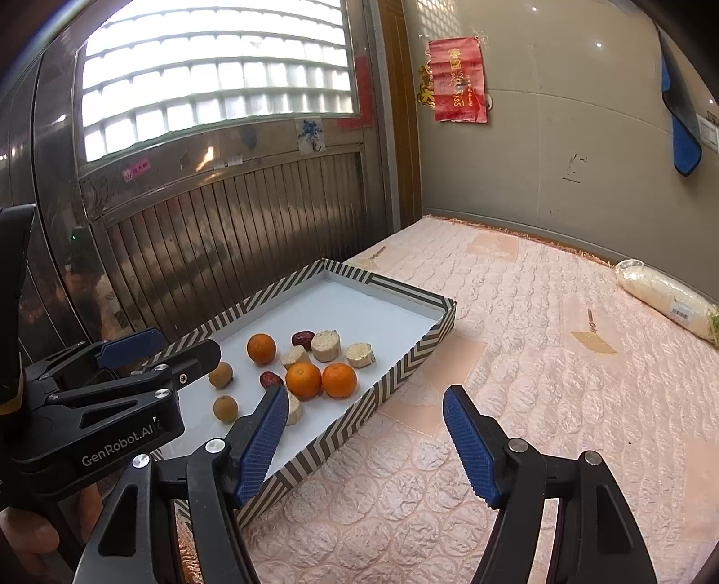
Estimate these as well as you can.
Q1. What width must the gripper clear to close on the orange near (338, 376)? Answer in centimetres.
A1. 3.1 centimetres

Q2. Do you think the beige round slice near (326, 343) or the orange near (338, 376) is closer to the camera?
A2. The orange

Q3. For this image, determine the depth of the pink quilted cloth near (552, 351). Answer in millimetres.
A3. 261 millimetres

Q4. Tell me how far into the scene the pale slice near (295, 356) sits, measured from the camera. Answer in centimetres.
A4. 26.7 centimetres

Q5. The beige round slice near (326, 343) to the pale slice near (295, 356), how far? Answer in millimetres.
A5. 34 millimetres

